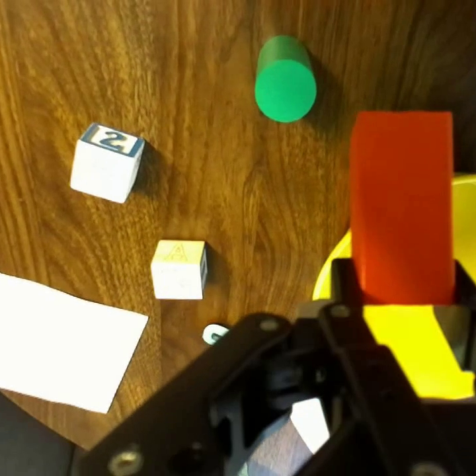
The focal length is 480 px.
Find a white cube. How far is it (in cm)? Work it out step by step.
Pixel: (107, 156)
Edges: (95, 196), (115, 130)
Span in pixels = √((115 - 95)² + (196 - 130)²) = 69 px
Real span ≈ 4.0 cm
Distance = focal length · real span / span in pixels = 480 · 4.0 / 69 = 27.8 cm
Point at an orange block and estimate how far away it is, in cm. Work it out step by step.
Pixel: (400, 143)
Edges: (400, 112), (403, 304)
Span in pixels = √((403 - 400)² + (304 - 112)²) = 192 px
Real span ≈ 6.0 cm
Distance = focal length · real span / span in pixels = 480 · 6.0 / 192 = 15.0 cm
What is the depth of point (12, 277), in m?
0.343
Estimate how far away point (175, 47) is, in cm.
26.6
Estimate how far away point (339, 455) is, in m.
0.083
